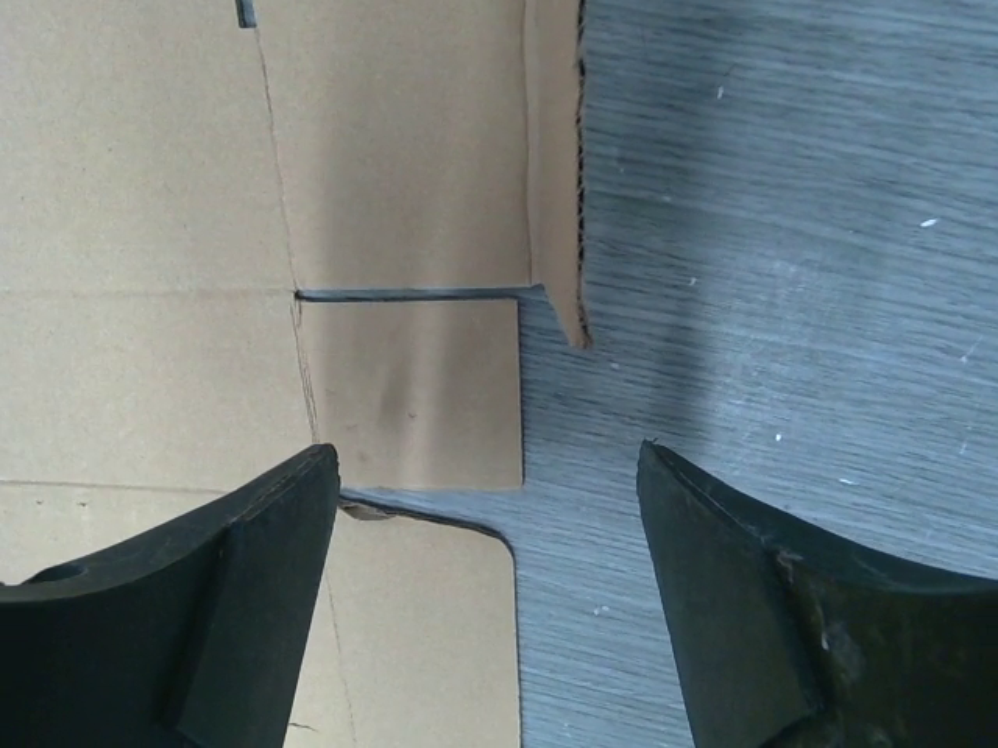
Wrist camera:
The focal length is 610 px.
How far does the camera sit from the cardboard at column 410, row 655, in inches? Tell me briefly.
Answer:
Maybe 7.8 in.
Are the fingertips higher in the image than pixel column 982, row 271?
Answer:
No.
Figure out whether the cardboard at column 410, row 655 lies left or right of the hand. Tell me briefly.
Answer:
My answer: left.
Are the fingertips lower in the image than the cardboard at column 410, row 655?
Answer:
No.
